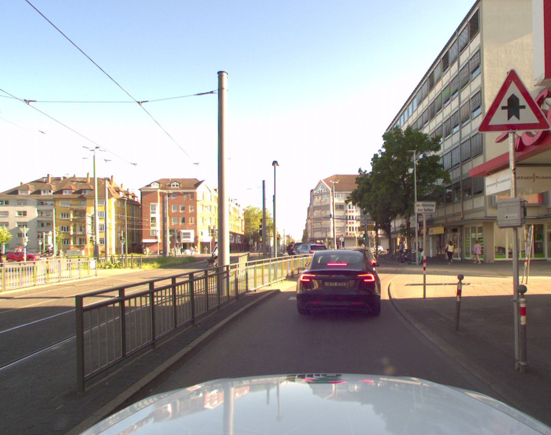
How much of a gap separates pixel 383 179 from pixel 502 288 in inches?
863

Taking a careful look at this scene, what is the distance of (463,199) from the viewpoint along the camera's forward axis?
27675mm

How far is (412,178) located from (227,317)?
23.7 m

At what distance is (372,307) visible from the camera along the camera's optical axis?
6.86 metres

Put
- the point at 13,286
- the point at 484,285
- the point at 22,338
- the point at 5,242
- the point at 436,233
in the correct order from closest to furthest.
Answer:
1. the point at 22,338
2. the point at 484,285
3. the point at 13,286
4. the point at 436,233
5. the point at 5,242

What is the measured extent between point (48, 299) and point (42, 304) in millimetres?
937

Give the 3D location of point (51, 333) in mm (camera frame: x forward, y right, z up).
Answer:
(6091, -3752, -1968)

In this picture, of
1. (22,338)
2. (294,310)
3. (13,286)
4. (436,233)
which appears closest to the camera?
(22,338)

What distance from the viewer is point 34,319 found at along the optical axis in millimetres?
7426

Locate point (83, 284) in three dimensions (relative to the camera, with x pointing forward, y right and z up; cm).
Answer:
(1465, -769, -274)

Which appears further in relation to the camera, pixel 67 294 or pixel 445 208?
pixel 445 208

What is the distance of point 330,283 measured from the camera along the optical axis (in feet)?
22.3

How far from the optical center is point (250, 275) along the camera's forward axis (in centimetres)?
1003

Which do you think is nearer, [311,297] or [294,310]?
[311,297]

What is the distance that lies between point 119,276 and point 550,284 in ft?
61.7

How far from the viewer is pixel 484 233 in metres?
23.9

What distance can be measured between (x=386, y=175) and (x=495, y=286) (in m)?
18.1

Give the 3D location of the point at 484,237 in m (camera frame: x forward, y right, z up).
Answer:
(24.01, 15.70, -1.45)

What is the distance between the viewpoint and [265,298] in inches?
375

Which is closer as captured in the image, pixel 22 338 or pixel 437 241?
pixel 22 338

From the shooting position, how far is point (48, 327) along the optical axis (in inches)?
258

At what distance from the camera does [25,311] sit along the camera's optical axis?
8.22 meters

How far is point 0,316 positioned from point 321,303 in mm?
6795
